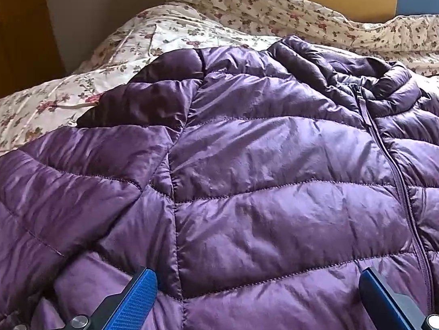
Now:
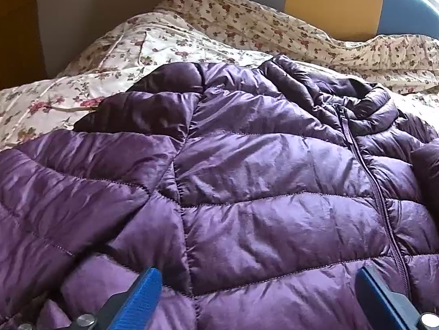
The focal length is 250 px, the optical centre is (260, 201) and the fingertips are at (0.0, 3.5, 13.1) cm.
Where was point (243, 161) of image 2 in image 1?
[245, 148]
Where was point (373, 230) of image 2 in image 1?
[392, 222]
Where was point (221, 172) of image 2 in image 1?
[219, 161]
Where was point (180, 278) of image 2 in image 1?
[169, 279]
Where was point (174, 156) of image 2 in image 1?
[169, 147]
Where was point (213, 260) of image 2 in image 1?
[203, 260]
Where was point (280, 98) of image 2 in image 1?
[290, 79]
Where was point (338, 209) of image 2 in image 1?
[353, 198]
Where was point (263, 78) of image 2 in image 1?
[270, 60]
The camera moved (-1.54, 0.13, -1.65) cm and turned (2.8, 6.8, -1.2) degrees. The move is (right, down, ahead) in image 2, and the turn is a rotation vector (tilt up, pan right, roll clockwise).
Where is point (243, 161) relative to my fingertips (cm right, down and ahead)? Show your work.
Match in image 1: (245, 148)
Lens distortion: small
Corrected for the turn = (245, 148) rotated by (-2.8, -6.8, 1.2) degrees = (216, 159)
Disparity in x = 216 - 243 = -27 px
Pixels from centre = 216 - 260 = -44 px
Depth = (focal length * move right - pixels from centre * move ahead) / disparity = (250 * (-1.54) - (-44) * (-1.65)) / (-27) = (-385 - 72.6) / (-27) = -457.6 / (-27) = 16.9 cm
Right of the camera = (x - centre x) * depth / focal length = (243 - 260) * 16.9 / 250 = -1.1 cm
Down from the camera = (y - centre y) * depth / focal length = (161 - 201) * 16.9 / 250 = -2.7 cm
From the fingertips = (right, down, depth) - fingertips = (-1.1, -2.7, 16.9) - (0.0, 3.5, 13.1) = (-1.1, -6.2, 3.8) cm
Between the fingers? no
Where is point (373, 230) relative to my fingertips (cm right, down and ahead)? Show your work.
Match in image 1: (392, 222)
Lens distortion: too large to triangulate
Depth: about 16.7 cm
Right of the camera: about 8.2 cm
Down from the camera: about 2.1 cm
From the fingertips = (right, down, depth) - fingertips = (8.2, 2.1, 16.7) - (0.0, 3.5, 13.1) = (8.2, -1.4, 3.6) cm
Between the fingers? no
